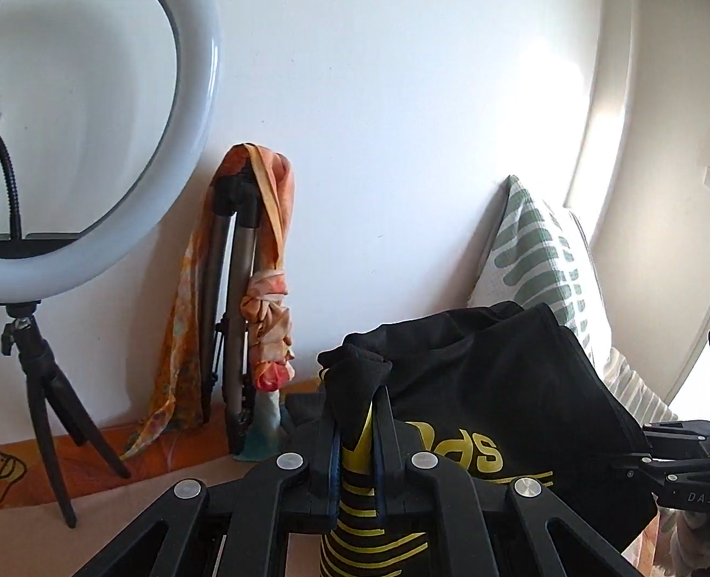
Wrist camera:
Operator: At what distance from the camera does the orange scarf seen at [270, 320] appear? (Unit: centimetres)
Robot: 27.4 centimeters
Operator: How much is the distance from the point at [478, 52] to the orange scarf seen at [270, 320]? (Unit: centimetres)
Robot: 51.4 centimeters
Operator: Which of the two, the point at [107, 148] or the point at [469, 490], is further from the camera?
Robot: The point at [107, 148]
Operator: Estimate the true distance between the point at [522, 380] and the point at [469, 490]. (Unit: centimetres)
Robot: 13.8 centimeters
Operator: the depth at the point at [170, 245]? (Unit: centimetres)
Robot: 28.3 centimeters
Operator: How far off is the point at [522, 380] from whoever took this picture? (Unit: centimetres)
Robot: 18.0 centimeters
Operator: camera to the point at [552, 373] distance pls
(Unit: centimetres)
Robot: 18.0 centimeters
